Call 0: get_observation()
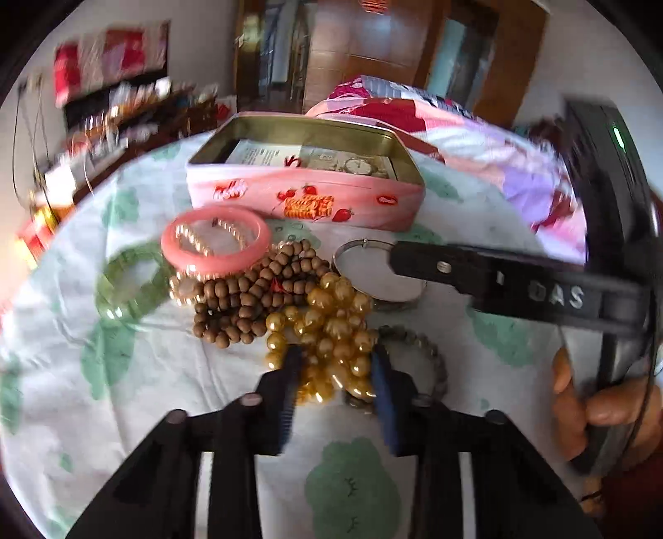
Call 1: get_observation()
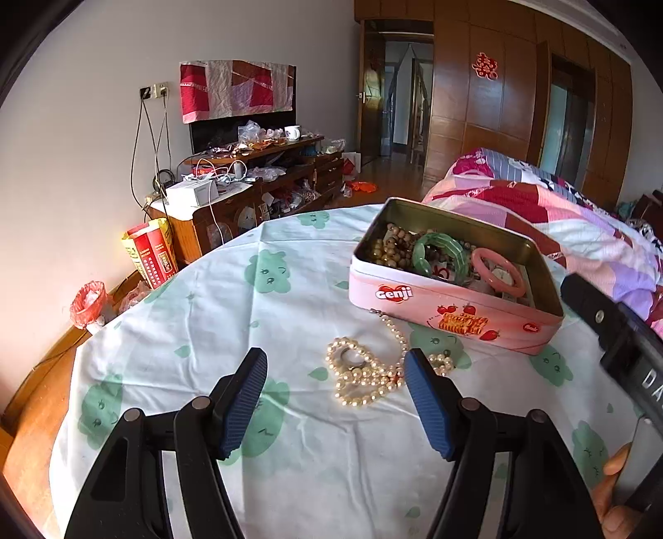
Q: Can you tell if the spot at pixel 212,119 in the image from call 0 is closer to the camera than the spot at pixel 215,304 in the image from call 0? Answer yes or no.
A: No
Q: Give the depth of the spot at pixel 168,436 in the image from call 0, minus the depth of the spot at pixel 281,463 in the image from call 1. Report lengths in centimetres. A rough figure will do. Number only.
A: -7
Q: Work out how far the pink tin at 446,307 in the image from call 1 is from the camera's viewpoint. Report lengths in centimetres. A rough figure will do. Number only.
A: 19
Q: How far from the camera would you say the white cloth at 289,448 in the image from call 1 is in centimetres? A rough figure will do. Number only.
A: 13
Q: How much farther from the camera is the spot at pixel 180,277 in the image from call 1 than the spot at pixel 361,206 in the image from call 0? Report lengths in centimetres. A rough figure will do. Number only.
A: 4
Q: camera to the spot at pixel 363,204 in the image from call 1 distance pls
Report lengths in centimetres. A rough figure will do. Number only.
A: 197
